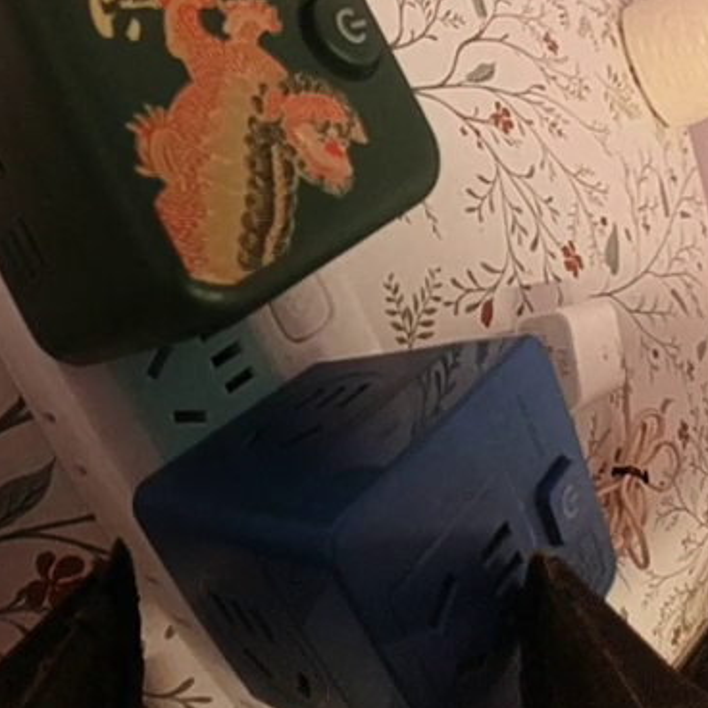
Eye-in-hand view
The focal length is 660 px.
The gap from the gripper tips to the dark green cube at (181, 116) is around 7 cm.
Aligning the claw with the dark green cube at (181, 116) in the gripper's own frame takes 2 cm to the left and 7 cm up.
